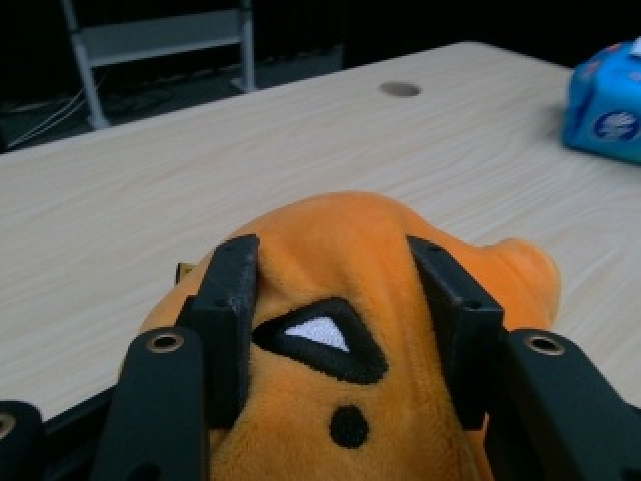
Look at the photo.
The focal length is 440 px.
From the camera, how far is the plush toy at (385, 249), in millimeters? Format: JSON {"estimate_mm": 97}
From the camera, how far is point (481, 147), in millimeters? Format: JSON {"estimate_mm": 421}
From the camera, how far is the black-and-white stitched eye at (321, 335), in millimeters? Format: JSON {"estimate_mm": 87}
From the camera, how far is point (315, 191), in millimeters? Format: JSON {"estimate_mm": 350}
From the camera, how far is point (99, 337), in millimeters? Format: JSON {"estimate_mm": 229}
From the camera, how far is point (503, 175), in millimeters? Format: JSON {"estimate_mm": 385}
